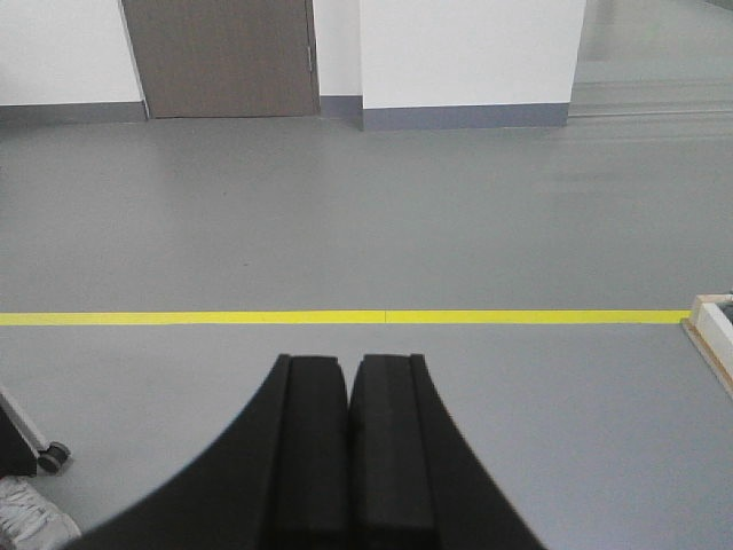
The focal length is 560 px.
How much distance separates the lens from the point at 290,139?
2.692m

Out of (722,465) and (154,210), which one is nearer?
(722,465)

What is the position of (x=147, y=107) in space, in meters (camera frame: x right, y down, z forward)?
(-1.085, -0.754, 2.997)

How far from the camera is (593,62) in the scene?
104.55 inches

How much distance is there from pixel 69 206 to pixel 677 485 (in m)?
2.137

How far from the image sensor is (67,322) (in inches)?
62.29

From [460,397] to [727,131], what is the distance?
203.5 cm

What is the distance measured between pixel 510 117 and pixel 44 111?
240.2 cm

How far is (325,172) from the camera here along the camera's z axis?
2346mm

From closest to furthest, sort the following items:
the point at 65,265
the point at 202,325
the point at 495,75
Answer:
the point at 202,325, the point at 65,265, the point at 495,75

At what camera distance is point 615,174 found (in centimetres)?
218.2

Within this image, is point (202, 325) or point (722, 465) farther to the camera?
point (202, 325)

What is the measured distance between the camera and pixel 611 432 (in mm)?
1174

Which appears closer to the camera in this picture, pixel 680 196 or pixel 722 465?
pixel 722 465

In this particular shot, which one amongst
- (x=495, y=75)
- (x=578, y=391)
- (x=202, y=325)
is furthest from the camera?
(x=495, y=75)

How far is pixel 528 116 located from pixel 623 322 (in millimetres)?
1442

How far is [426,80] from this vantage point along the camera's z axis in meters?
2.594

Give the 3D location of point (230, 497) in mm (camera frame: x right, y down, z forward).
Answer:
(-19, 38, 86)

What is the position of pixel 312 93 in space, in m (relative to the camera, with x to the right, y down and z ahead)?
(-0.210, -0.802, 2.896)

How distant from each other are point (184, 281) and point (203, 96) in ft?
5.096

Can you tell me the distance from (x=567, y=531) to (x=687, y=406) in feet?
1.423

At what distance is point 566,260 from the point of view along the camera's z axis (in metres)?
1.715

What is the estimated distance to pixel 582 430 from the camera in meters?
1.183
